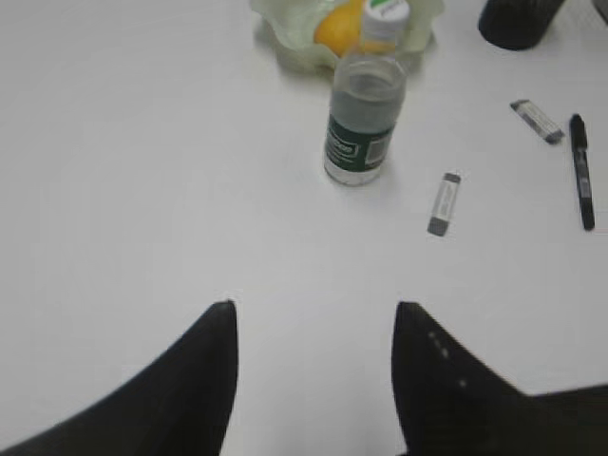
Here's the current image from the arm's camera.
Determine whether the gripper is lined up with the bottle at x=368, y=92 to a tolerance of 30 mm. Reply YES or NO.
NO
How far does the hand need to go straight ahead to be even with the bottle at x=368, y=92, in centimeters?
25.6
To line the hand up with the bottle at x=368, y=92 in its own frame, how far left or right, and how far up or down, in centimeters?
4.3 to the right, 3.4 up
